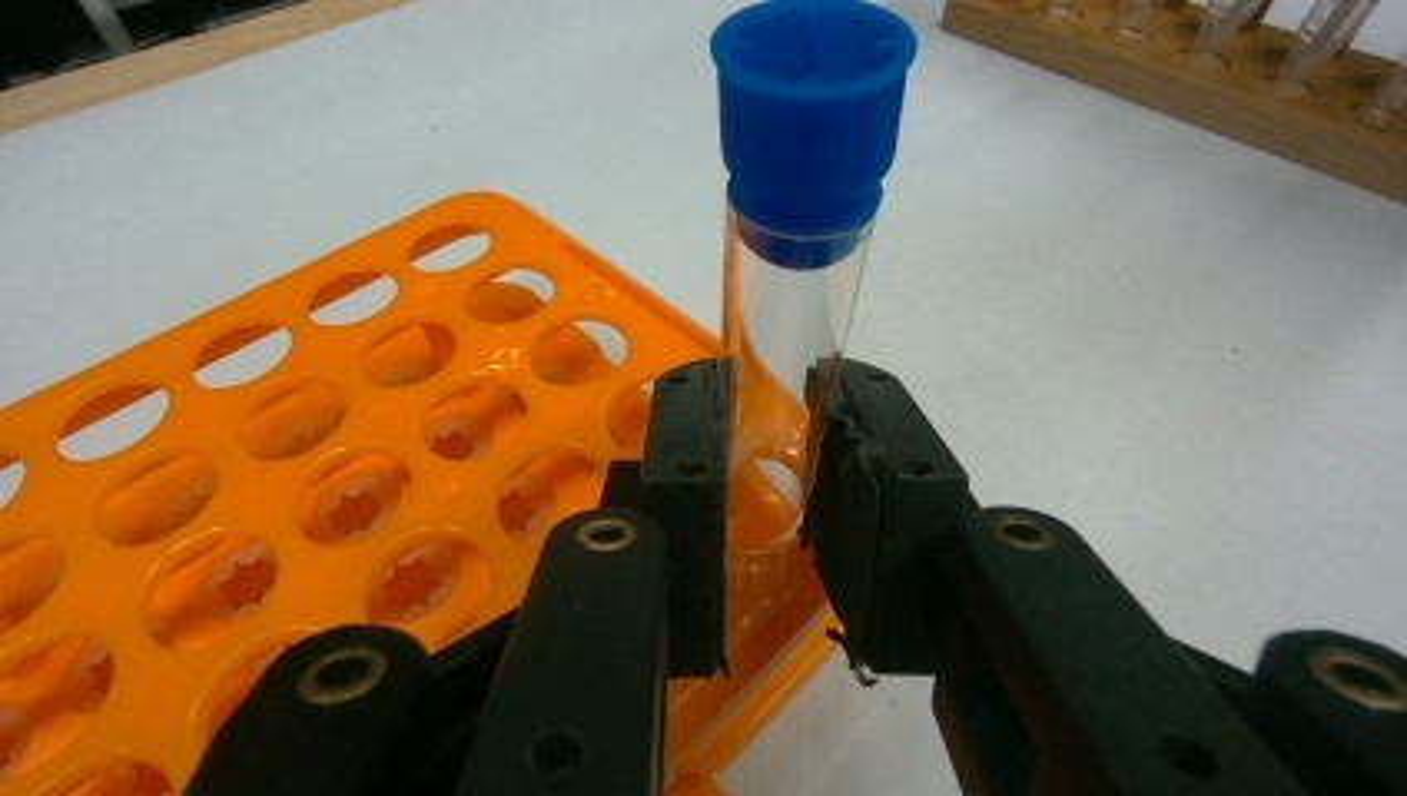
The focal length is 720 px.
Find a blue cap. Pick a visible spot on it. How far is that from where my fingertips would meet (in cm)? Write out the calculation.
Where the fingertips would meet: at (765, 447), depth ≈ 11.4 cm
Blue cap: at (814, 58), depth ≈ 5.3 cm
Forward = object depth - fingertip depth = 5.3 - 11.4 = -6.1 cm
Right of the fingertips ≈ -0.1 cm
Down from the fingertips ≈ -3.3 cm
Total distance = sqrt(forward^2 + right^2 + down^2) = sqrt((-6.1)^2 + (-0.1)^2 + (-3.3)^2) = 6.9 cm
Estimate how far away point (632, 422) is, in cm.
12.8
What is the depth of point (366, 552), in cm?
10.9
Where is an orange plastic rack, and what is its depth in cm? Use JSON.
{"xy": [306, 472], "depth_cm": 11.7}
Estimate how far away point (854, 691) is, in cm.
13.9
